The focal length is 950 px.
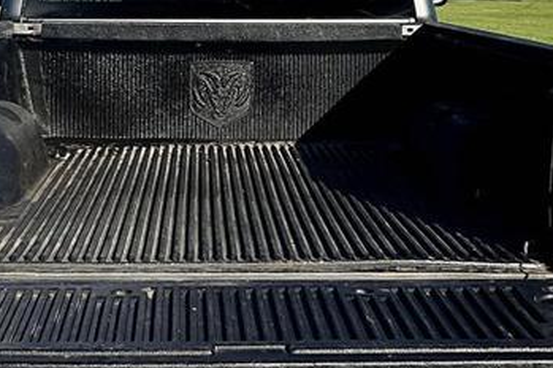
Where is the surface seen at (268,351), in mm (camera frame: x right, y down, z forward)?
(-20, 403, 2299)

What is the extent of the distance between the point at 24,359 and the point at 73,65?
234 cm

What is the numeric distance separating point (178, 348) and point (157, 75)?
7.44 ft

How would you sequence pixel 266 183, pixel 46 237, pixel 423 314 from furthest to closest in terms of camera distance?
1. pixel 266 183
2. pixel 46 237
3. pixel 423 314

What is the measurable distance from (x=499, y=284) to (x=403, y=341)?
519 millimetres

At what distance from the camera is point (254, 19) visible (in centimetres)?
439

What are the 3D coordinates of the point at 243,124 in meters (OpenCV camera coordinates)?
(-0.16, -0.28, 4.48)

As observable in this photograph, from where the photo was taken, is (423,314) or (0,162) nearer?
(423,314)

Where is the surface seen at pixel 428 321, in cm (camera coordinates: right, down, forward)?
(40, 36, 252)

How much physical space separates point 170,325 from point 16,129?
149cm

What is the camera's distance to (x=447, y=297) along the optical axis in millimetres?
2679

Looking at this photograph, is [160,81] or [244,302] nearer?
[244,302]

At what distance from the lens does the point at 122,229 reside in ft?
10.6

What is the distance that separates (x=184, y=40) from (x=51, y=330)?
7.01 ft

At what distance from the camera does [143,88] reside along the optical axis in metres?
4.38

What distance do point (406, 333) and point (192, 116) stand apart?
2.23 m

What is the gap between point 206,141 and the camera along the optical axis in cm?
449

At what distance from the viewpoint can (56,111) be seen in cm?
438

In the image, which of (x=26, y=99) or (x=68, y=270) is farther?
(x=26, y=99)

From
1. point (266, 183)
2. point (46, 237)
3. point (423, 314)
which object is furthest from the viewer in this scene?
point (266, 183)

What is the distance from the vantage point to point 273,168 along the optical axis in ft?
13.4

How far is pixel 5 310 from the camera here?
2516 millimetres

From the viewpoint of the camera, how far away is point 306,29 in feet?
14.1
